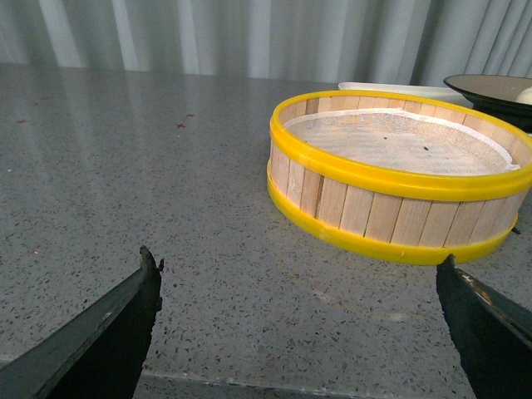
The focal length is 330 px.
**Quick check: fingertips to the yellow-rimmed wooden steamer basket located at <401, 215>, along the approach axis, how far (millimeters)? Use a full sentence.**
Projected onto the approach axis, the distance from the fingertips to the yellow-rimmed wooden steamer basket located at <401, 215> comes to 99 mm.

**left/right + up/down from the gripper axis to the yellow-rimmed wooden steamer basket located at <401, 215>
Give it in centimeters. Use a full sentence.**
In gripper coordinates, pointing the fingers straight at the yellow-rimmed wooden steamer basket located at <401, 215> calls for a shift of 7.6 cm right and 4.4 cm down.

